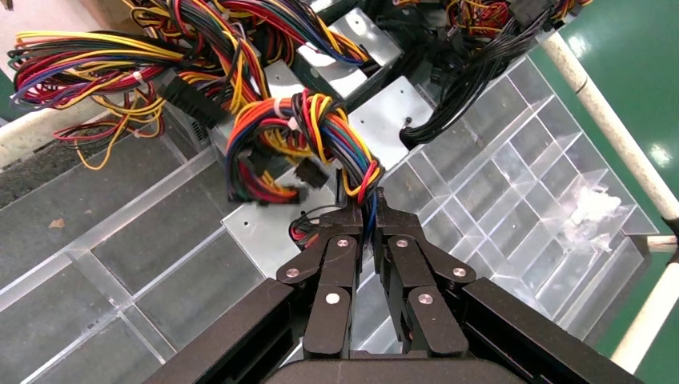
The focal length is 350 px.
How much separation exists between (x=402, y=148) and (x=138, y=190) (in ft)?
0.963

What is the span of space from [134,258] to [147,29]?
0.800ft

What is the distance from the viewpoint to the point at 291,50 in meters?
0.309

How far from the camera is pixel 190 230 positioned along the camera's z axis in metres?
0.399

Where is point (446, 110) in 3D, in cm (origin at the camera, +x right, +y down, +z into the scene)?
(8.2, -6.8, 27.4)

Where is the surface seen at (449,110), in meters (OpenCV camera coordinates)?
(0.084, -0.067, 0.272)

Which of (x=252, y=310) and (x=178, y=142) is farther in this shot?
(x=178, y=142)

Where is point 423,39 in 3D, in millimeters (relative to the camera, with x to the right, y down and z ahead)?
(79, -151, 336)

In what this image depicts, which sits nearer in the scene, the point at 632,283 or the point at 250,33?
the point at 250,33

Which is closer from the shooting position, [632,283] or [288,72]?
[288,72]

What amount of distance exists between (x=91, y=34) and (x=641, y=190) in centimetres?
76.9

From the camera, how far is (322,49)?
0.967 feet

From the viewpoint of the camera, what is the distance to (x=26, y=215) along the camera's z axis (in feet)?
1.162

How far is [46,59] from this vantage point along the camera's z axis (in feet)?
0.672

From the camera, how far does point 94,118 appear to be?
0.351 metres

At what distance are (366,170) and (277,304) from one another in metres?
0.074

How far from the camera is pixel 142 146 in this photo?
395 mm

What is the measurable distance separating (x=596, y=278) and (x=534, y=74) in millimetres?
352

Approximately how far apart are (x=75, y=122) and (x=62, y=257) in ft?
0.470

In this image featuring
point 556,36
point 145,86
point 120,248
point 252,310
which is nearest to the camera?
point 252,310

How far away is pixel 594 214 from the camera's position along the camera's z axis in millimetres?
565

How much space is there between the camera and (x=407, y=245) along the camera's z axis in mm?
117

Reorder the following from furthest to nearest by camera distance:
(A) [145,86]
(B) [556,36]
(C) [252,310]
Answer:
(B) [556,36] → (A) [145,86] → (C) [252,310]
